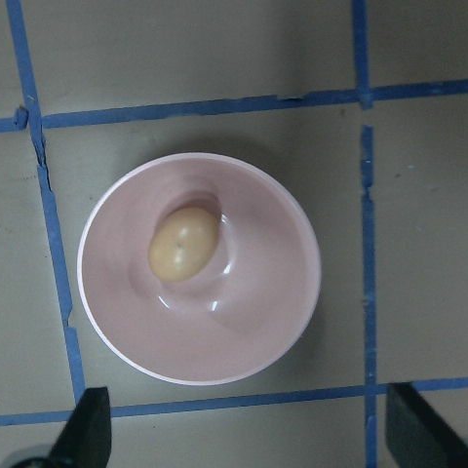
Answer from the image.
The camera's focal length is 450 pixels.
In the approach direction, what's the distance between the fingertips and the egg? A rough figure will do.
15 centimeters.
distance from fingertips to the pink bowl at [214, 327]? A rough figure will do.
17 centimeters.
Side of the egg with respect to the end effector: left or right?
Left.
Where is the egg vertically relative to where my hand is pointing, in the wrist camera image? A rough figure will do.
3 centimeters up.
